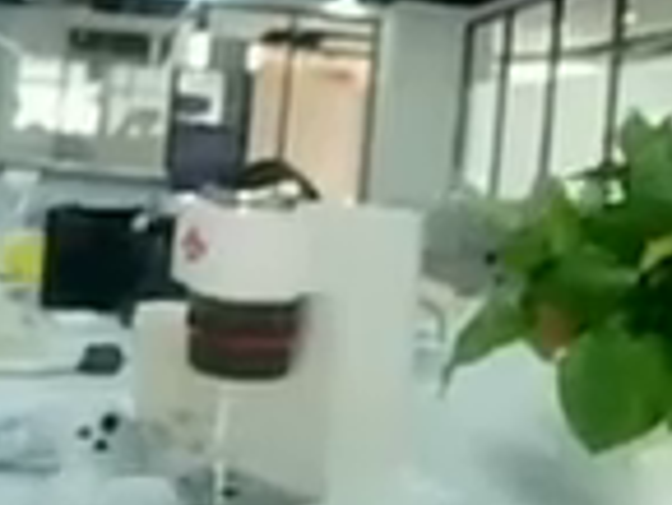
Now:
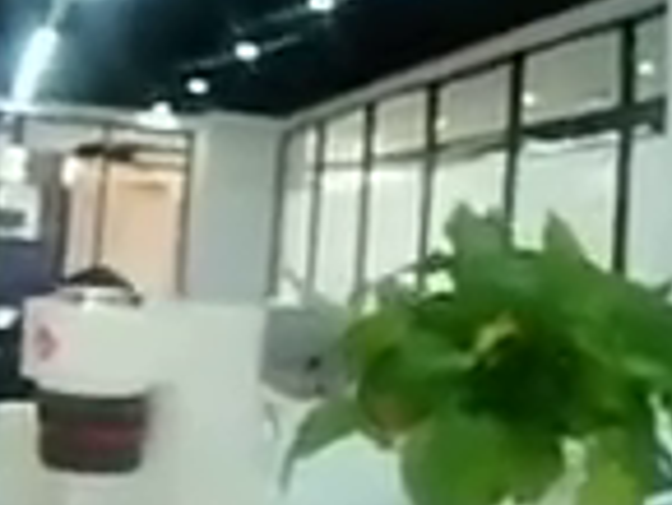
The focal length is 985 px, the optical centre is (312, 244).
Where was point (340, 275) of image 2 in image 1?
[524, 168]
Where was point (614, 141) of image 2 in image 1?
out of view
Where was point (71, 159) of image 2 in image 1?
[256, 46]
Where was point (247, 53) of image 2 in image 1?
out of view
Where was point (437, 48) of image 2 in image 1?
out of view
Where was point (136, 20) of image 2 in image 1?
out of view
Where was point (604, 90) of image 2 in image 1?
out of view
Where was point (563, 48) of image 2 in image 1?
out of view
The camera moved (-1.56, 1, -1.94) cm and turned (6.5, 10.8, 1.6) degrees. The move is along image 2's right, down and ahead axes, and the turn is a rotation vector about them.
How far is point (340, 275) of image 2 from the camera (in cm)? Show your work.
In image 1: (524, 168)
Lens distortion: small
With the camera's turn undone = (524, 168) rotated by (-6.5, -10.8, -1.6) degrees = (334, 277)
Shift in x = 334 - 340 = -6 px, too small to triangulate
Depth by eye ~ 612.9 cm
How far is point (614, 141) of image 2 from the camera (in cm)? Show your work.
In image 1: out of view, so can't triangulate
Depth by eye ~ 475.1 cm
